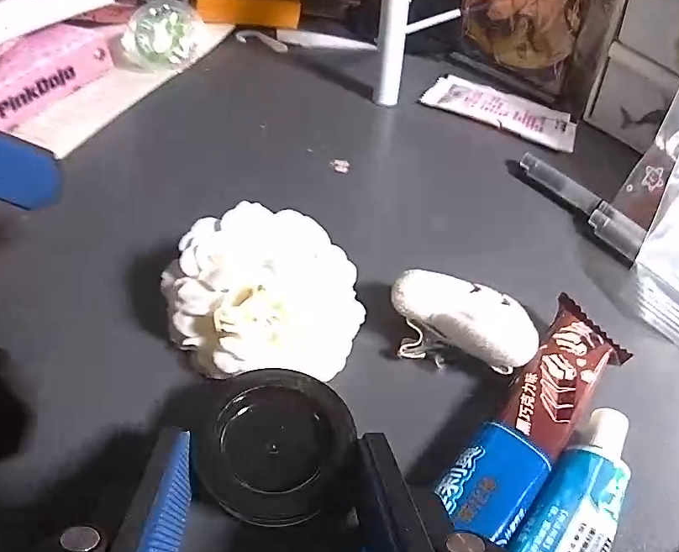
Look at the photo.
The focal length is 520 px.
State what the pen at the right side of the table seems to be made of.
Translucent plastic

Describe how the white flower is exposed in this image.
The white flower is overexposed, with its brightest petals washed out.

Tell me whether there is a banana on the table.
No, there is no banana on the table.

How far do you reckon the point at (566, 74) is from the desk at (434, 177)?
about 134 millimetres

